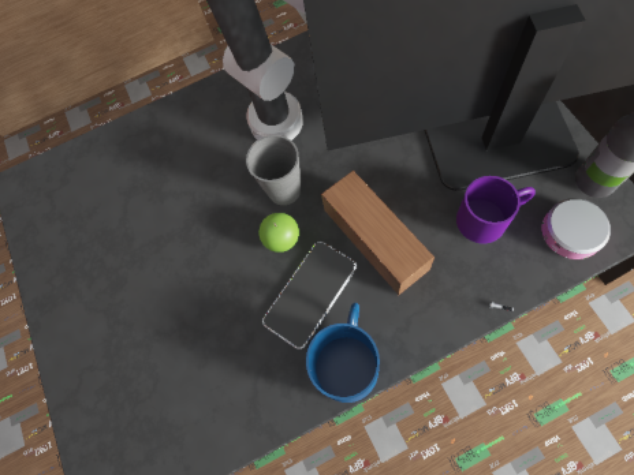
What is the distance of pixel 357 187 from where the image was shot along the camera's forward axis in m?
0.743

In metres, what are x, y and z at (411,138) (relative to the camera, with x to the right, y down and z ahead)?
(0.160, -0.167, 0.833)

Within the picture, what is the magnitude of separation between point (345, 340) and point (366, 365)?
0.148ft

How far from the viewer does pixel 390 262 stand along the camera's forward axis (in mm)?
700

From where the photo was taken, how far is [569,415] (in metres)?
1.278

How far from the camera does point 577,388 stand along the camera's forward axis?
1.296 meters

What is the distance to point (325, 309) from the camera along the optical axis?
745 mm

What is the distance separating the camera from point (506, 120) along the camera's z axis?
72.3cm

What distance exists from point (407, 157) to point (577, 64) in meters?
0.273

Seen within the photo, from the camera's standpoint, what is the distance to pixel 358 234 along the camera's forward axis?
0.719 m

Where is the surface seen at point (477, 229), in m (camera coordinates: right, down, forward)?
(0.230, -0.012, 0.720)

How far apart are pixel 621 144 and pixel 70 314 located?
0.821 metres

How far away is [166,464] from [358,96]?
0.557m

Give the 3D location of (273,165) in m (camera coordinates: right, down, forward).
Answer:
(-0.067, -0.116, 0.797)

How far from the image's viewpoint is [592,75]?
0.703 metres

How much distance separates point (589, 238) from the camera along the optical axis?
0.713 meters
